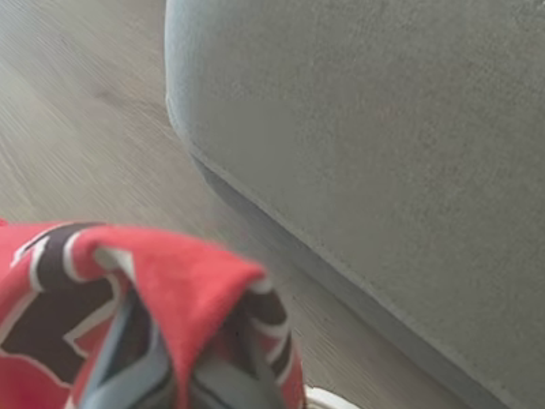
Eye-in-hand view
[INFO] distance from camera to point (402,0): 0.350 m
[INFO] estimated depth of point (248,83): 0.448 m
[INFO] estimated depth of point (514,363): 0.397 m
[INFO] point (466,8) distance to camera: 0.334 m
